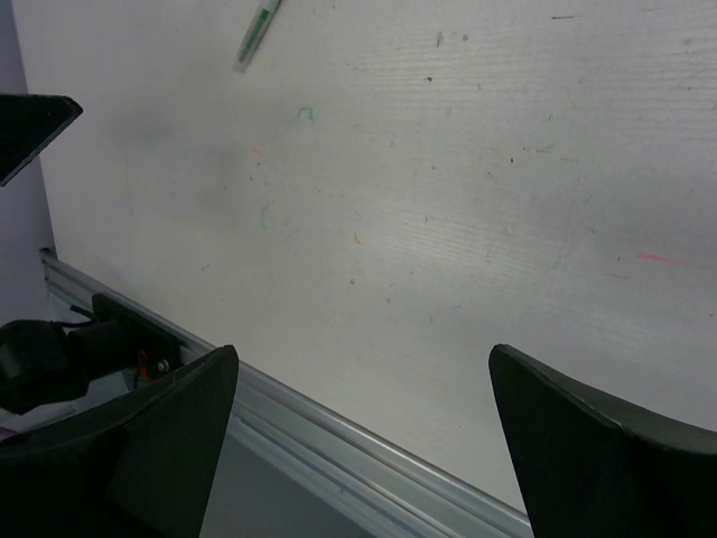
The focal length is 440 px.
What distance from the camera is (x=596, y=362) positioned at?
8.80 inches

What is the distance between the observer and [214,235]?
1.327 ft

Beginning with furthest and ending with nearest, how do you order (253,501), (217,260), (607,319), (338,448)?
(253,501) → (217,260) → (338,448) → (607,319)

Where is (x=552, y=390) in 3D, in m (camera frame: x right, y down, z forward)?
(0.042, 0.026, 0.099)

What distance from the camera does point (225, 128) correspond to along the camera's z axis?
14.19 inches

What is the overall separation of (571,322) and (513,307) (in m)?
0.031

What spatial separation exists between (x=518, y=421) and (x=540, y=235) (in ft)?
0.429

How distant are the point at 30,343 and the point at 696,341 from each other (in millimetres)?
542

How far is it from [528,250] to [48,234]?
75.7cm

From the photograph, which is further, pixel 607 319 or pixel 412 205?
pixel 412 205

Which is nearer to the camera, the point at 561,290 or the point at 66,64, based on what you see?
the point at 561,290

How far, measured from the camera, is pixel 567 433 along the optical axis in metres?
0.092

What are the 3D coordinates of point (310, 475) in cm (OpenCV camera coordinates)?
(-5.0, 17.7, 39.0)

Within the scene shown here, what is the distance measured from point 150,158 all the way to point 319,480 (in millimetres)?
351

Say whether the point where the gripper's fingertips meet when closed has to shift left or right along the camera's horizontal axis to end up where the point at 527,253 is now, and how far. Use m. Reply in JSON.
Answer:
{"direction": "right", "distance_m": 0.086}

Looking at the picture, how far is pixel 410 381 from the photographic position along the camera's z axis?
30.1 centimetres

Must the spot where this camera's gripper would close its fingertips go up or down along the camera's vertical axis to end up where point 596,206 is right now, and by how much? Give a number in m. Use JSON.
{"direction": "up", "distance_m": 0.051}

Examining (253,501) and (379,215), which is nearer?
(379,215)

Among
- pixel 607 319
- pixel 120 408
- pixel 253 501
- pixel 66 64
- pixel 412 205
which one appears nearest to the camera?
pixel 120 408

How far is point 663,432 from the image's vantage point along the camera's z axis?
7.3 cm

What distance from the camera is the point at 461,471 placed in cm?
29.2

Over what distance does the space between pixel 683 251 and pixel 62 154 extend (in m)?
0.686

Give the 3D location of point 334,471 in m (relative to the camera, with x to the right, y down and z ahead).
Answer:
(-0.028, 0.164, 0.369)

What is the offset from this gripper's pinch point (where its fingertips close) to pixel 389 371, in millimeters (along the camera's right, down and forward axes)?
(17, 49, 162)

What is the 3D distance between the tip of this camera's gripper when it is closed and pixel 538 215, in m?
0.126

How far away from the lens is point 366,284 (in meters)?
0.306

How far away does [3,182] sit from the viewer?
0.236 meters
